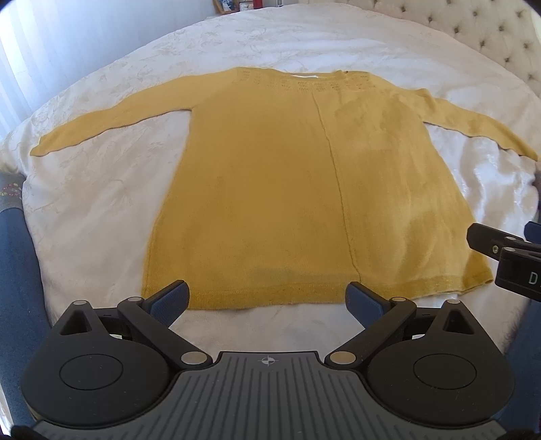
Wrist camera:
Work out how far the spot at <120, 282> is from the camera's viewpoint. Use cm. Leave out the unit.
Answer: 24.7
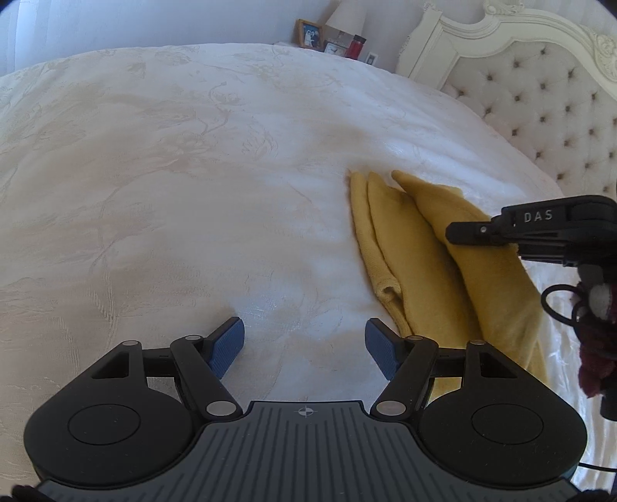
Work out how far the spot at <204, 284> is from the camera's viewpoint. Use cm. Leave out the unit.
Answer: 16.3
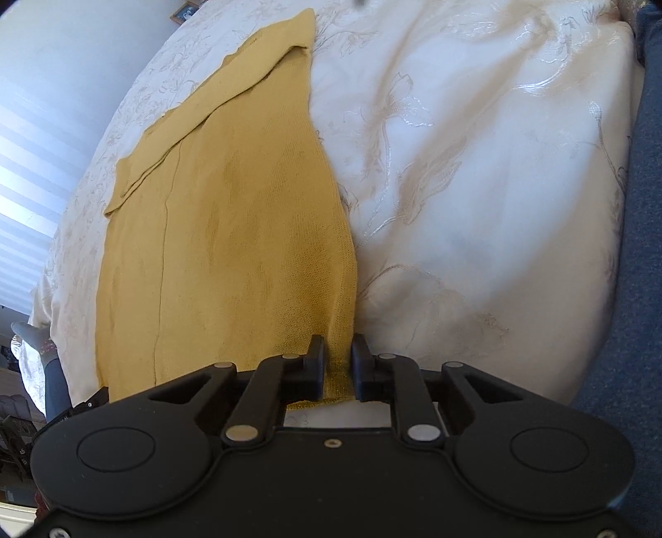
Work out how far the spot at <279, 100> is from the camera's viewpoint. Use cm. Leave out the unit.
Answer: 25.2
